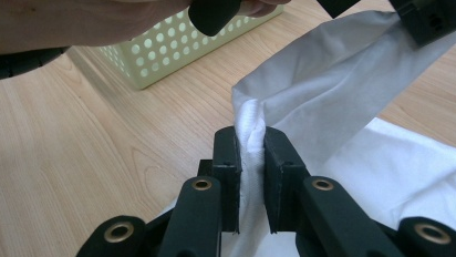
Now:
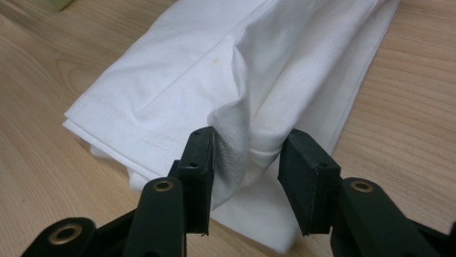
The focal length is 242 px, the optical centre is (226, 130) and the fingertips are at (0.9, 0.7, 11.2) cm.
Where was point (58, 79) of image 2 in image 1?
[132, 172]
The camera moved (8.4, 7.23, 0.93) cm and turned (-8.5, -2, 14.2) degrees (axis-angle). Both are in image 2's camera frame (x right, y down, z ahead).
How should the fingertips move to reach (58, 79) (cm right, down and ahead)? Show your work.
In image 1: (132, 172)
Lens distortion: small
With the camera's turn undone = (132, 172) rotated by (8.5, 2, -14.2) degrees = (152, 156)
Parallax in x = 152 - 58 = 94 px
Pixels from centre = 152 - 226 = -74 px
Depth = (focal length * move right - pixels from centre * move ahead) / parallax = (242 * 8.4 - (-74) * 0.93) / 94 = (2032.8 - (-68.82)) / 94 = 2101.62 / 94 = 22.4 cm
Right of the camera: about -15.8 cm
Down from the camera: about -4.8 cm
Offset = (right, down, depth) - fingertips = (-15.8, -4.8, 22.4) - (0.9, 0.7, 11.2) = (-16.7, -5.5, 11.2) cm
Between the fingers? no
